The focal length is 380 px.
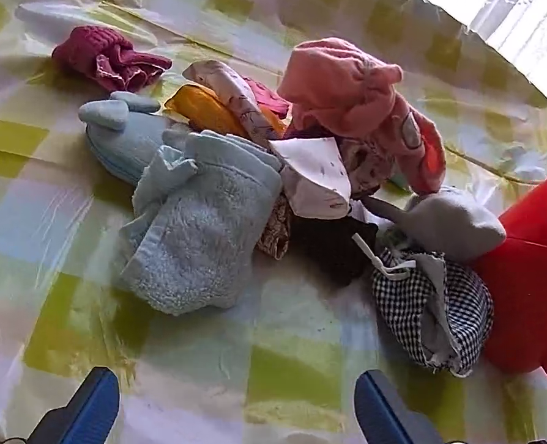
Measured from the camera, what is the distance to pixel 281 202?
0.758 feet

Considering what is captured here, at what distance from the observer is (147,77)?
0.306 metres

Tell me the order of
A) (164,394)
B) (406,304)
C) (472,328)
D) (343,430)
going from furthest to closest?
(406,304), (472,328), (343,430), (164,394)

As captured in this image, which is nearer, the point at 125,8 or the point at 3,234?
the point at 3,234

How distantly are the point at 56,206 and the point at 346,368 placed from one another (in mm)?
200

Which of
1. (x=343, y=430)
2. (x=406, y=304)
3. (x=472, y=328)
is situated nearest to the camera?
(x=343, y=430)

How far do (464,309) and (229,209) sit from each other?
0.158 metres

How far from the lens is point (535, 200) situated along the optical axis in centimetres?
24.1

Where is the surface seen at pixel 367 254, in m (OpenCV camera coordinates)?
(0.059, 0.019, 0.232)

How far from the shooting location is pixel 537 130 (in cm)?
52.5

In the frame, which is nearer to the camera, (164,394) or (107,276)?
(164,394)

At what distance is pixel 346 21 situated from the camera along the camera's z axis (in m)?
0.502

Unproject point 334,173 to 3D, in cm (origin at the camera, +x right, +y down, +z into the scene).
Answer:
(3.1, -2.4, 18.6)

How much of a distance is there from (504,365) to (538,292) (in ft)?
0.256

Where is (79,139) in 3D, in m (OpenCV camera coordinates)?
(-0.137, -0.064, 0.242)

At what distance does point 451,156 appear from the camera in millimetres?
474

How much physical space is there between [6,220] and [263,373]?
17.3 cm

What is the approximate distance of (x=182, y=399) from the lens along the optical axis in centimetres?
16.0

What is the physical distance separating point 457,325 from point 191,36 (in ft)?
1.293

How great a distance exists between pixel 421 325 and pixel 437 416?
2.71 inches

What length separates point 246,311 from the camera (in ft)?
0.676

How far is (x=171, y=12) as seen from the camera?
0.394 m
